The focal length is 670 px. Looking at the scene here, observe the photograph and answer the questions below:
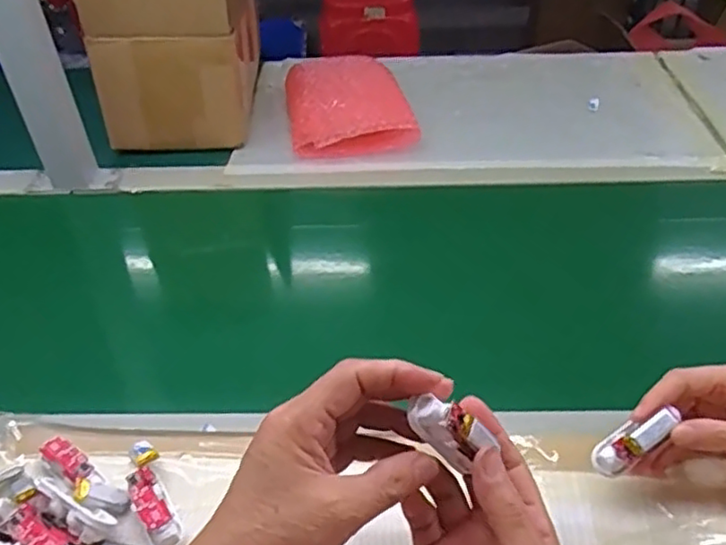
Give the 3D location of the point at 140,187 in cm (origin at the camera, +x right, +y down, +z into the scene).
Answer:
(-24.7, -9.4, 74.0)

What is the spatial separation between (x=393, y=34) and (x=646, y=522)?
1.840 metres

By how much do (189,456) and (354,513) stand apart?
20.0 cm

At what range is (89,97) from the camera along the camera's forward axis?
740mm

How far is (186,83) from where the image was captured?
2.363 ft

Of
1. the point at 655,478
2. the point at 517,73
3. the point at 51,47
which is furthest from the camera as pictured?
the point at 517,73

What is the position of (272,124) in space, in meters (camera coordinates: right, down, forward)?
(-0.115, -0.187, 0.840)

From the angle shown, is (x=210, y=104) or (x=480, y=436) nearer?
(x=480, y=436)

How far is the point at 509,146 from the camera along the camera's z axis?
2.531ft

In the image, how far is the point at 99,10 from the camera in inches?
26.05

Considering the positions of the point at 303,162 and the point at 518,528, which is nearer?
the point at 518,528

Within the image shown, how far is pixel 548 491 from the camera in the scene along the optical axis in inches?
16.70

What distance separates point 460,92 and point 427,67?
95mm

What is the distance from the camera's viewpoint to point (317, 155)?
2.450 ft

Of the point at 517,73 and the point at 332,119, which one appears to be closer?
the point at 332,119

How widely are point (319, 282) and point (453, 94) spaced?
0.312 meters

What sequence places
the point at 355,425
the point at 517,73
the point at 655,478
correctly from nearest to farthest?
1. the point at 355,425
2. the point at 655,478
3. the point at 517,73

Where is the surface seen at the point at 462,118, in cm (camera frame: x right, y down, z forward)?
(12.1, -18.6, 80.7)

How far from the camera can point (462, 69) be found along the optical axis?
2.920 feet

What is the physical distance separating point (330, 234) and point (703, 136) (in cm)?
45.3

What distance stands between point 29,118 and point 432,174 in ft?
1.432

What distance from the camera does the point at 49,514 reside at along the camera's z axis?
41.2 cm

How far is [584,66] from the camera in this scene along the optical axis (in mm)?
904
